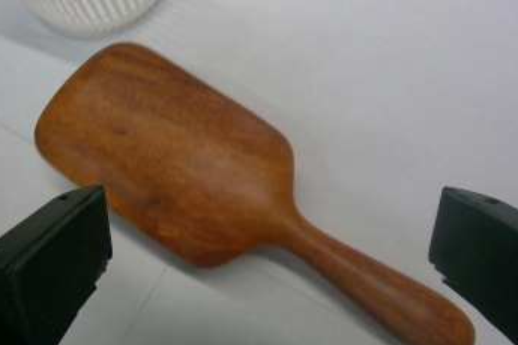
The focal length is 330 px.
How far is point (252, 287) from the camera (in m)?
0.177
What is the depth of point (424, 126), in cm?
19.6
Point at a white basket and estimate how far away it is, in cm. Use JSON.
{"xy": [84, 18], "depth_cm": 23.7}
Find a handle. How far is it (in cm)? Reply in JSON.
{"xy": [416, 314], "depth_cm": 14.6}
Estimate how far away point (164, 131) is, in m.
0.160
